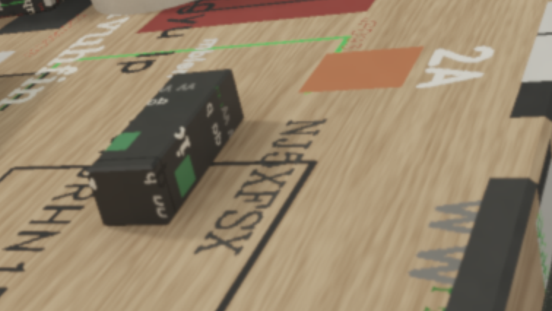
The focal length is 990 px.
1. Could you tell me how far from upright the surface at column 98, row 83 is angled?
90 degrees
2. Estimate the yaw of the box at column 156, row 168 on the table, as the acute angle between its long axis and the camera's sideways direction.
73 degrees
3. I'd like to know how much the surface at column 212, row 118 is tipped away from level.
90 degrees
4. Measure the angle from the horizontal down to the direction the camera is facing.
26 degrees
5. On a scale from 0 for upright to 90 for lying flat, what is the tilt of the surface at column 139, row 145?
90 degrees
